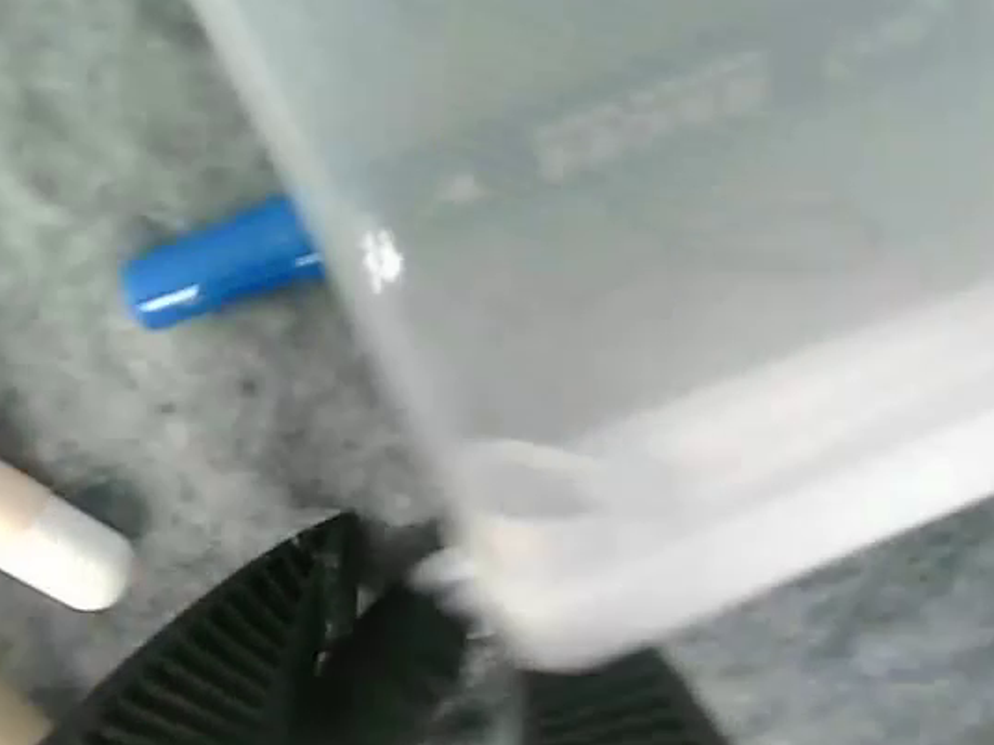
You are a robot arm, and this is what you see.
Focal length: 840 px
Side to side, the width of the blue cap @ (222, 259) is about 1.1cm.
